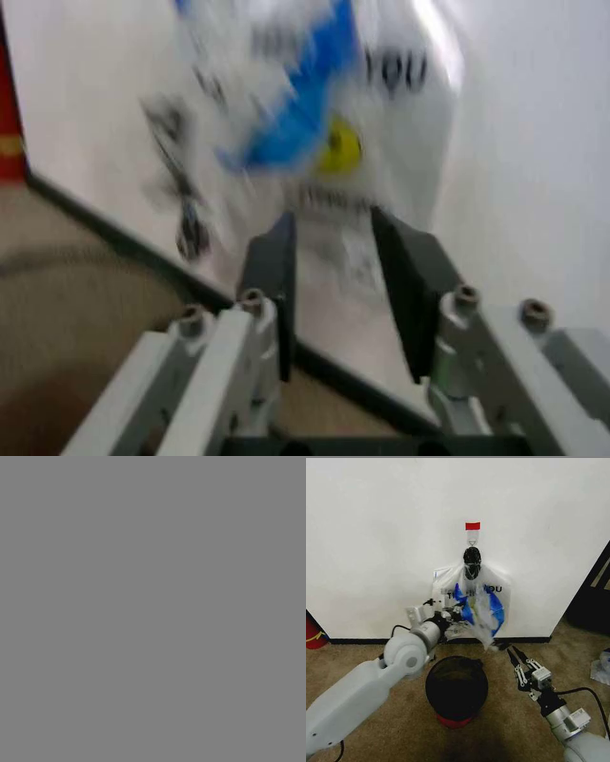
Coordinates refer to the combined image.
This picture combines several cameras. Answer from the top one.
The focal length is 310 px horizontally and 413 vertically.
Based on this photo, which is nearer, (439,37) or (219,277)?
(439,37)

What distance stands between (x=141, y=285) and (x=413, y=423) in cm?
60.2

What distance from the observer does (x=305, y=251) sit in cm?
46.5

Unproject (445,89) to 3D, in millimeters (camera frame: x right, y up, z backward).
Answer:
(171, 123, -361)

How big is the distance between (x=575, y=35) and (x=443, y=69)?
138 mm

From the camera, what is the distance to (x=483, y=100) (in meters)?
0.38

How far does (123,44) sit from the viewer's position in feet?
1.93

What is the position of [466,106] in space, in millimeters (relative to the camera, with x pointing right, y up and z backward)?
(213, 118, -393)

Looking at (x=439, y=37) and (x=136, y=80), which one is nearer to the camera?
(x=439, y=37)

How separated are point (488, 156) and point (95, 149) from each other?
77.5 centimetres

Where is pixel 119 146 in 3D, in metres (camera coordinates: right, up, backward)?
(-0.390, 0.134, -0.667)

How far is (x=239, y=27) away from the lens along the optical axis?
1.429 feet

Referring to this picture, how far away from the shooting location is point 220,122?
1.519 feet

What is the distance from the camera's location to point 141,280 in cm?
70.7

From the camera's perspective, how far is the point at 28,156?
82.8cm

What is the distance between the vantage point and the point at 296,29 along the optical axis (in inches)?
15.97

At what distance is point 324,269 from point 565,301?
1.061ft

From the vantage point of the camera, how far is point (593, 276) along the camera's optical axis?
0.39 meters

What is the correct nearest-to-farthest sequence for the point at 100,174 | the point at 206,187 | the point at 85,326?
the point at 206,187 < the point at 85,326 < the point at 100,174

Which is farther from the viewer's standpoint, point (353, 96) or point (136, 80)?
point (136, 80)

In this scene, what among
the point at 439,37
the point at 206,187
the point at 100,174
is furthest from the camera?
the point at 100,174

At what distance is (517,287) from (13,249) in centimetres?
99.1

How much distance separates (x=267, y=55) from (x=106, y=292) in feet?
1.72
